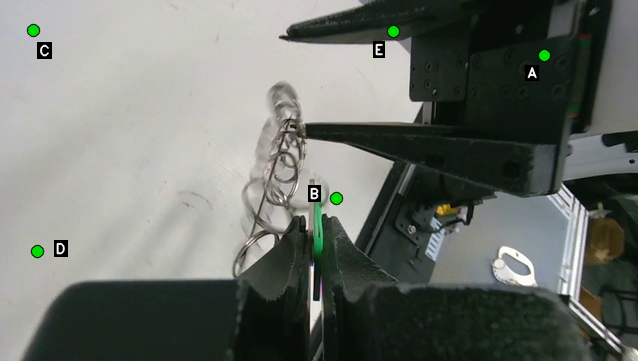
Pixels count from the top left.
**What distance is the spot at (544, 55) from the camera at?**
130 mm.

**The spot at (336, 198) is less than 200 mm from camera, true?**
No.

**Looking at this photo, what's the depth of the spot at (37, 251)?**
323 mm.

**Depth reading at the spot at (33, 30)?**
360 mm.

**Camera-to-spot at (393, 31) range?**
162 mm.

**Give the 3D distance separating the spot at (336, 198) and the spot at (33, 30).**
424 mm.

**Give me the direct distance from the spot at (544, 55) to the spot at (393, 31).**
67 mm.

